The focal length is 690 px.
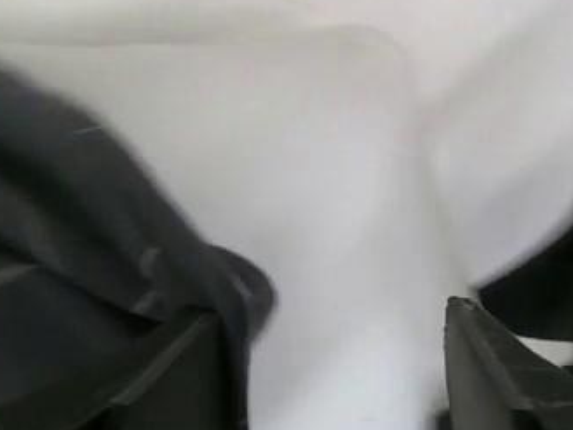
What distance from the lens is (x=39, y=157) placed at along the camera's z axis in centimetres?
32.3

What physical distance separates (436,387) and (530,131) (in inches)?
10.87

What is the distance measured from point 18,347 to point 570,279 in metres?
0.272

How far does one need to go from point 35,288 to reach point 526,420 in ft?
0.919

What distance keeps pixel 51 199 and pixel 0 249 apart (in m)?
0.031

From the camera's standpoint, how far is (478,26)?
21.90 inches

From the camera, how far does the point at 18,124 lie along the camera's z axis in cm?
32.4

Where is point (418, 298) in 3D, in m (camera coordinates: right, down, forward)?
(0.082, 0.051, 0.413)

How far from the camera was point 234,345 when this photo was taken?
0.141 meters

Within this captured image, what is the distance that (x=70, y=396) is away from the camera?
9.1cm

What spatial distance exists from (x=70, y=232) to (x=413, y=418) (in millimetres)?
217

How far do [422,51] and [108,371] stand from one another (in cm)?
47.6

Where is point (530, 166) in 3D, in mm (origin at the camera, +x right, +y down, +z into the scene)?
(214, -43, 580)

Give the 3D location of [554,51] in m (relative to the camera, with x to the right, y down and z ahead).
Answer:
(0.241, -0.148, 0.595)

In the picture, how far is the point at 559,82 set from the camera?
0.597m

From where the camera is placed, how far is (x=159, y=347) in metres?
0.110

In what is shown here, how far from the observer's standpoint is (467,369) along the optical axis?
4.14 inches

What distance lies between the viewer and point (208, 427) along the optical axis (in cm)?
11.7
